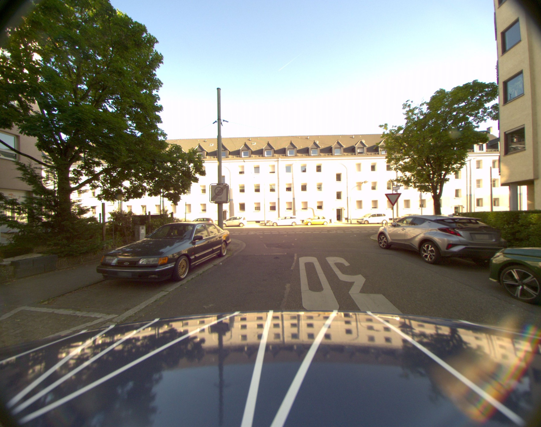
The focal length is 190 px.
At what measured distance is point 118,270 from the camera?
4.01 metres

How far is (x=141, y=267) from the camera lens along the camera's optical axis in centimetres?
413

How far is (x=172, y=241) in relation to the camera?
5404mm

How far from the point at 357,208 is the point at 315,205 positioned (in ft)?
23.3

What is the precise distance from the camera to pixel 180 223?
10948 mm

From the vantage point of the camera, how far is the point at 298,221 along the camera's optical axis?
27.6 meters

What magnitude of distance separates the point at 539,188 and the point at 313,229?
14212mm

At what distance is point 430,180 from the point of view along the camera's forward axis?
14081 millimetres

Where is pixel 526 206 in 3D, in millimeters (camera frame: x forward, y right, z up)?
(11247, 15083, 524)

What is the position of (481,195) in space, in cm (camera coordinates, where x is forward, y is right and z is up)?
(3072, 3401, 323)

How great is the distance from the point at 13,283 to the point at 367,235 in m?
16.8

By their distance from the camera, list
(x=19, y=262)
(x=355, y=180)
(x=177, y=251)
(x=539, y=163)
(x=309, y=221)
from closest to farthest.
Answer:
(x=177, y=251), (x=19, y=262), (x=539, y=163), (x=309, y=221), (x=355, y=180)

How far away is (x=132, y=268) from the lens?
4.06 metres

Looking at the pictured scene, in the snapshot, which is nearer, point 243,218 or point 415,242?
point 415,242

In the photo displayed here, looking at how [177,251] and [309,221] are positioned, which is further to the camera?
[309,221]

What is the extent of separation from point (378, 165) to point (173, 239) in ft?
111

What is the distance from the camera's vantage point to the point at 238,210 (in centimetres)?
3135

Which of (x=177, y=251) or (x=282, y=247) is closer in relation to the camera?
(x=177, y=251)

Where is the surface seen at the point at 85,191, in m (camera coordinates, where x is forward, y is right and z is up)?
(5.52, -5.40, 0.71)

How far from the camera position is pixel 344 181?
102 ft

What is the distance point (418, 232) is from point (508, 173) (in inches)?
345

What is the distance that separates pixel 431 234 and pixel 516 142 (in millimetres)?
12208

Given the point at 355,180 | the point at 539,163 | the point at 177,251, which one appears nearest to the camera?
the point at 177,251
